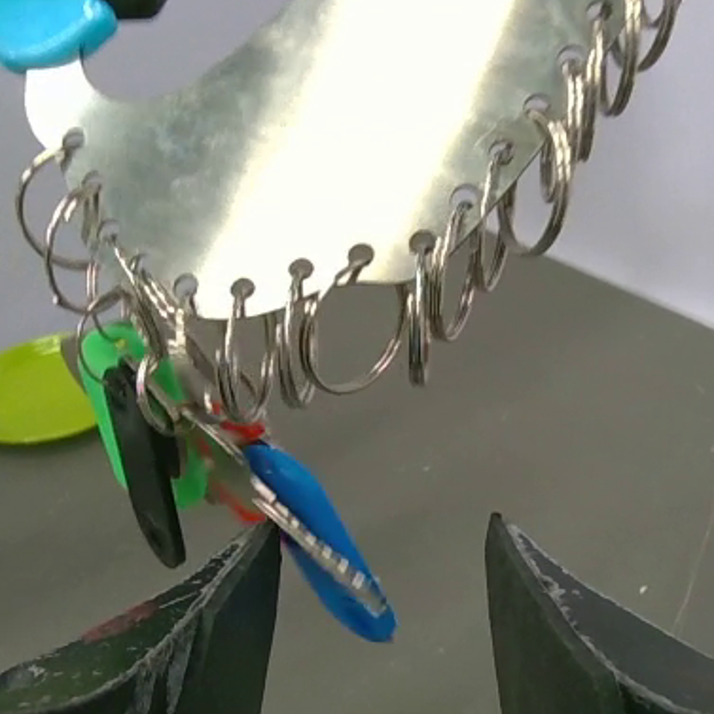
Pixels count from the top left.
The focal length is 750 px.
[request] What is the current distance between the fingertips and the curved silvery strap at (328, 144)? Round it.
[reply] 7 cm
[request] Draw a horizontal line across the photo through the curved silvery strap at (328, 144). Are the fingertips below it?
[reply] yes
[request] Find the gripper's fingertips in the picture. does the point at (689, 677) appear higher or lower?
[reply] lower
